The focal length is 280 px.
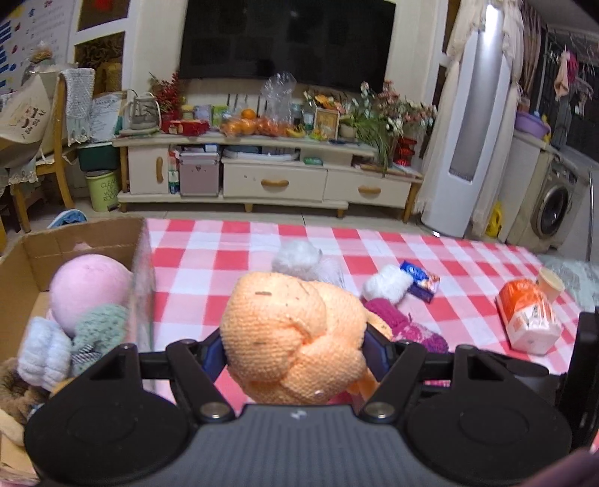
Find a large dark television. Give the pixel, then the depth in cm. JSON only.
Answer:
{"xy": [286, 39], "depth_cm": 108.5}

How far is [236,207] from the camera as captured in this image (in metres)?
1.417

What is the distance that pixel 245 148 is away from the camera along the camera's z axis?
126.0 centimetres

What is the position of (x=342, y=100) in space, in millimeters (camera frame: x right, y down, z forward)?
(247, -882, 1357)

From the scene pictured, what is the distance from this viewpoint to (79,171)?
1.204 meters

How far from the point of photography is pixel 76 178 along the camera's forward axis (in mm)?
1216

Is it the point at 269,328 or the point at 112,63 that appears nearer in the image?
the point at 269,328

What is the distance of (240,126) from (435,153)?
1.000 meters

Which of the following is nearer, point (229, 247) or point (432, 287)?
point (432, 287)

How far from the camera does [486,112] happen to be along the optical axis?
1.043 m

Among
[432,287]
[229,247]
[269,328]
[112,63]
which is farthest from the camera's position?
[112,63]

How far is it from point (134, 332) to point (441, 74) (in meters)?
1.851

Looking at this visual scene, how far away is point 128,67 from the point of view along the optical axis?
3.408 feet

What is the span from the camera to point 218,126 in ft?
4.031

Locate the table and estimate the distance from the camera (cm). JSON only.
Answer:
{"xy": [232, 262], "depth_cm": 40.2}

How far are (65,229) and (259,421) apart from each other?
350 mm

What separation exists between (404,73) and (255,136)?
0.951m

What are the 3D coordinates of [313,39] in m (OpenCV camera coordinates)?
(0.080, -1.122, 1.096)

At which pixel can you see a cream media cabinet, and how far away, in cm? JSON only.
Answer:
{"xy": [270, 180], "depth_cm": 129.6}

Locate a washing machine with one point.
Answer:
[554, 210]

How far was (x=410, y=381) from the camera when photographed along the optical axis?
0.068m
